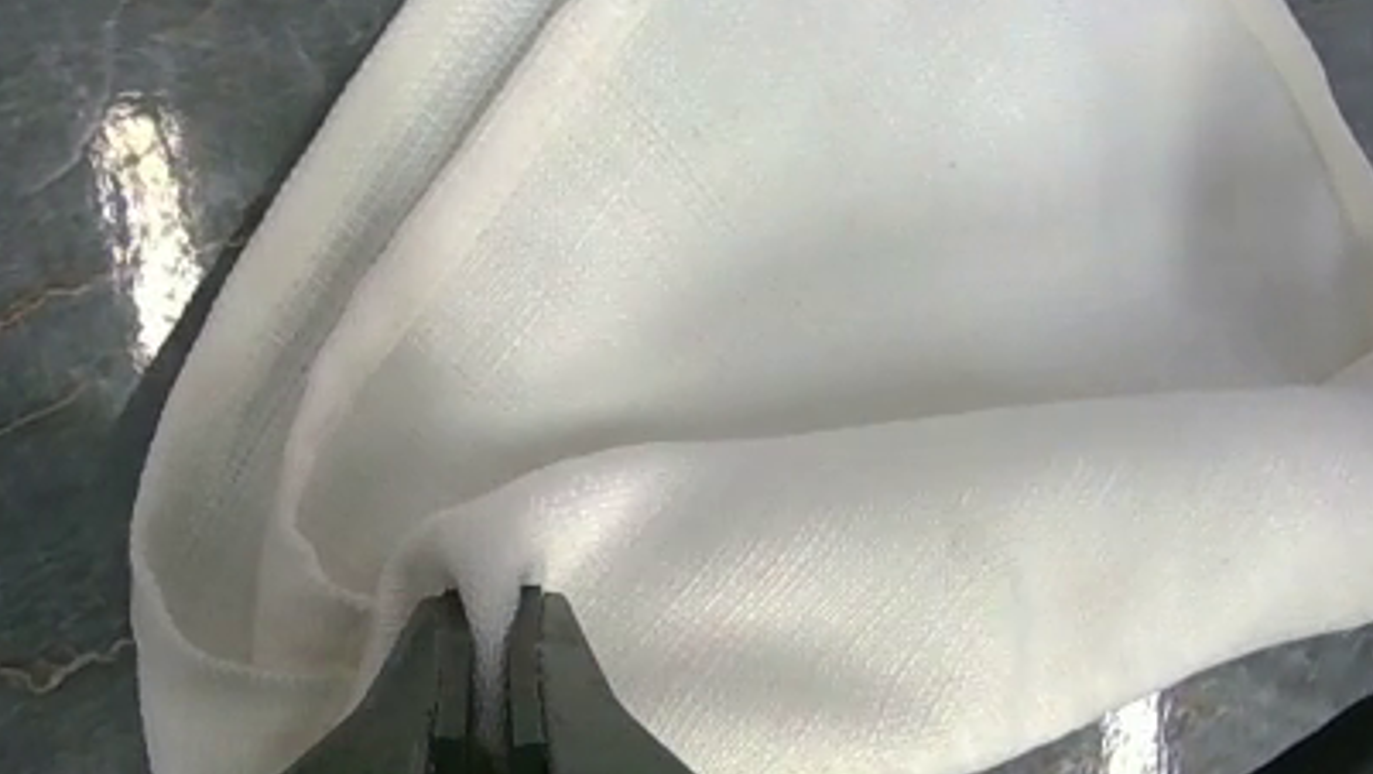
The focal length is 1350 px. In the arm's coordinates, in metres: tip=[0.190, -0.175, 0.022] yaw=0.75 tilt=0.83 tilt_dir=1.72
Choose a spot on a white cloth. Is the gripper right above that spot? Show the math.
White cloth: pixel (844, 251)
Where the gripper would land: (424, 588)
Gap right in the picture ≈ 0.068 m
Gap up in the picture ≈ 0.038 m
Picture right, in the arm's axes = (cos(yaw), sin(yaw)) = (cos(0.75), sin(0.75)) = (0.732, 0.682)
Picture up, in the arm's axes = (-sin(yaw), cos(yaw)) = (-0.682, 0.732)
Move = gap right × picture right + gap up × picture up = 0.068 × (0.732, 0.682) + 0.038 × (-0.682, 0.732) = (0.024, 0.074) m
Target = tip + move = (0.190, -0.175) + (0.024, 0.074) = (0.214, -0.101) m
Distance to move = √(0.024² + 0.074²) = 0.078 m
Lined up (within 0.02 m)? 0.078 ≥ 0.02, so no
